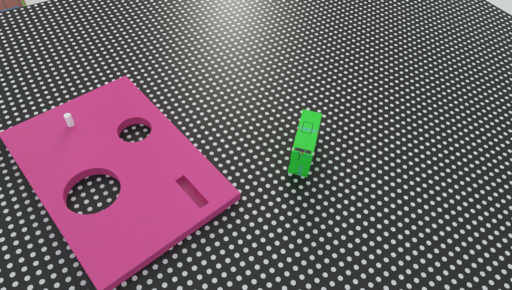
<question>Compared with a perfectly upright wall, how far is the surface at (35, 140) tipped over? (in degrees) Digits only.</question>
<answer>90</answer>
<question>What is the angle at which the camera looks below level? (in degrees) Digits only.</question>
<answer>50</answer>
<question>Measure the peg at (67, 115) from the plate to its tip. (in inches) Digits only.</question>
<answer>0.6</answer>
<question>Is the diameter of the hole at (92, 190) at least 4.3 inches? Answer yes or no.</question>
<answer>No</answer>
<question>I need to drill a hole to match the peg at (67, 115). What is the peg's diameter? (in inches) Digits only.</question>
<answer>0.3</answer>
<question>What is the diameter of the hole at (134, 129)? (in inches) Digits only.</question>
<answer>1.4</answer>
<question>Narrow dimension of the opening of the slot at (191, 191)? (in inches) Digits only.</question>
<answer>0.4</answer>
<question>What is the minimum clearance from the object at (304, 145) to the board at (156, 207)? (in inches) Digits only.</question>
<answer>2.3</answer>
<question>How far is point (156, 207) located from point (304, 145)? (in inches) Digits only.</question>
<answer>5.9</answer>
